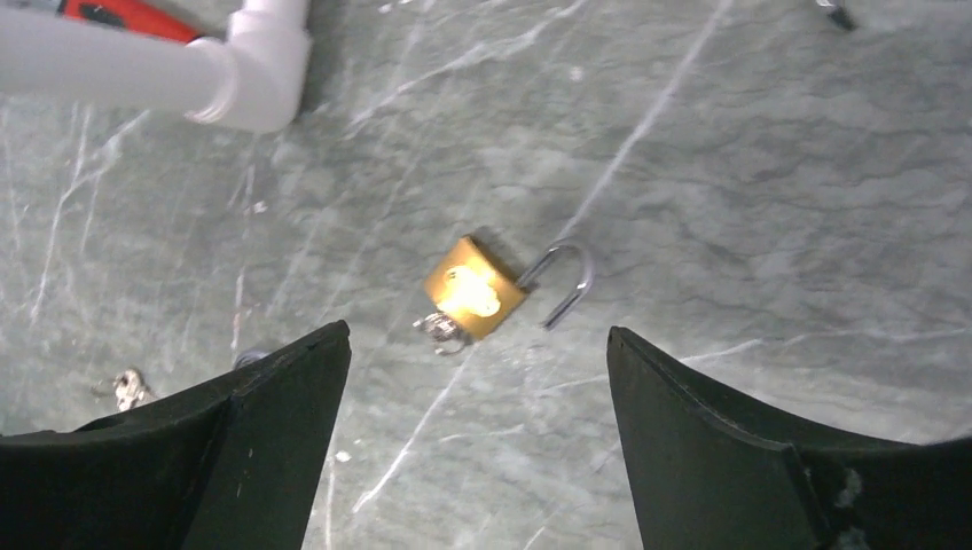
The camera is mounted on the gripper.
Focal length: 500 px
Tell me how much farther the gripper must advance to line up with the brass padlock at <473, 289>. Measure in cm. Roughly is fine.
approximately 5 centimeters
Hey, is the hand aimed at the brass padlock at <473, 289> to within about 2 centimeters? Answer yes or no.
no
